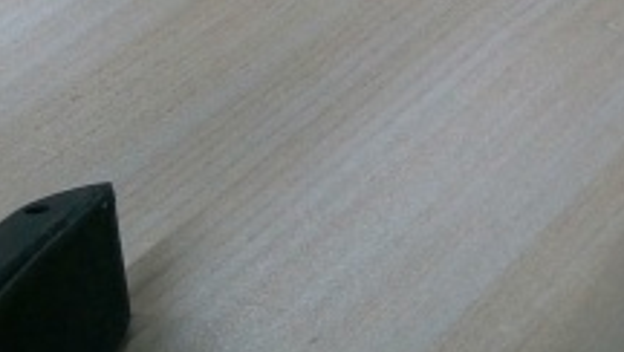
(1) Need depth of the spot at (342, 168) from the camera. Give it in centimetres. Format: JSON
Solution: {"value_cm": 11.0}
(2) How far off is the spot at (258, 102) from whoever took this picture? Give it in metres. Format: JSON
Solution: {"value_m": 0.117}
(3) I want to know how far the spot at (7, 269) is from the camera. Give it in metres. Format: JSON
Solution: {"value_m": 0.064}
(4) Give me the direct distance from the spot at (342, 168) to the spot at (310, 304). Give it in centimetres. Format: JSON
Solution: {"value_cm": 2.4}
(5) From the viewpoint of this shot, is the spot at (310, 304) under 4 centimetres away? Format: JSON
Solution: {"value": false}
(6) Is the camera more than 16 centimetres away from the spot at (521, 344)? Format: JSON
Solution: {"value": false}
